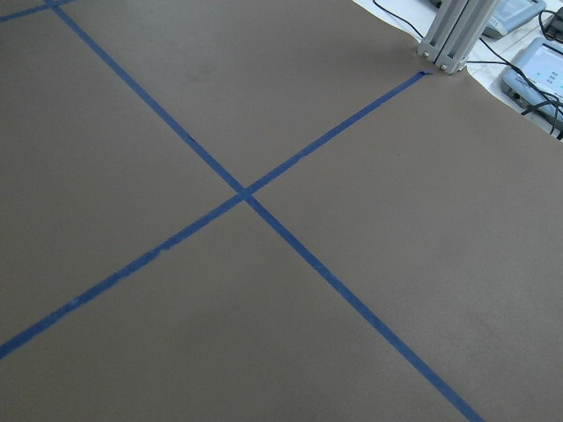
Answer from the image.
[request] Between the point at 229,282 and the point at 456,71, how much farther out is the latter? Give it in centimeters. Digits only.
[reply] 22.5
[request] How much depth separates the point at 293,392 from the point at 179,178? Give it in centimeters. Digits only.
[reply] 9.8
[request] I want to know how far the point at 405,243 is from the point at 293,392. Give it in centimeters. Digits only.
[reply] 18.8
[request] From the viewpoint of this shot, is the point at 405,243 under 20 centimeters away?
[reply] No.
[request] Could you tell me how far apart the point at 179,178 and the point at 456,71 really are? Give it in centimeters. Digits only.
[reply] 43.3
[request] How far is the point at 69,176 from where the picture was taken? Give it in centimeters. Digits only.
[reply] 40.4
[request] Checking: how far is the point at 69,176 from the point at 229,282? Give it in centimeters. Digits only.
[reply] 19.5
